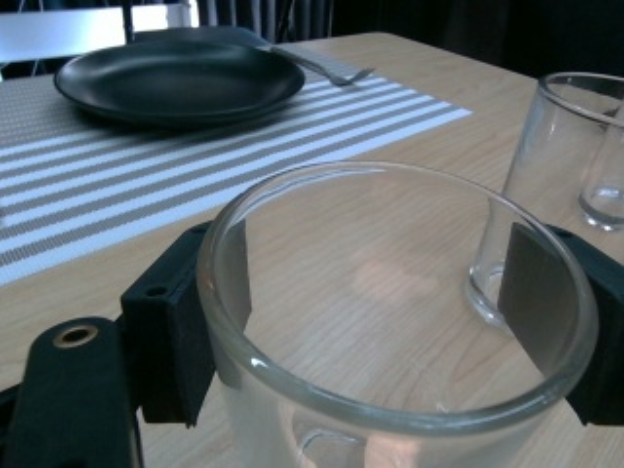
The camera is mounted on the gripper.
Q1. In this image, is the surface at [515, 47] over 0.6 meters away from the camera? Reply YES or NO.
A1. YES.

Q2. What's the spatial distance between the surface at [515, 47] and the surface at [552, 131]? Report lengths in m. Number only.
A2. 1.356

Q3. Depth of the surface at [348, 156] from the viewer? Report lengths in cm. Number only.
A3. 33.5

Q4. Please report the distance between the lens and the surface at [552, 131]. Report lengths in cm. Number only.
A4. 14.6

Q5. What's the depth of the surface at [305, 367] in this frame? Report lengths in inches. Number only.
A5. 5.2

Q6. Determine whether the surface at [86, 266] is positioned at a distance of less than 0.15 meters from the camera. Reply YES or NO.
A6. NO.

